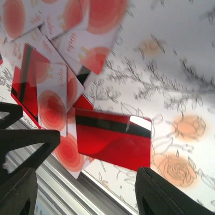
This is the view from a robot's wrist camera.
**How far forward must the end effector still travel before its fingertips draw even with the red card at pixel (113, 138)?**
3.5 inches

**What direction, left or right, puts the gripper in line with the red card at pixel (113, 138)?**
right

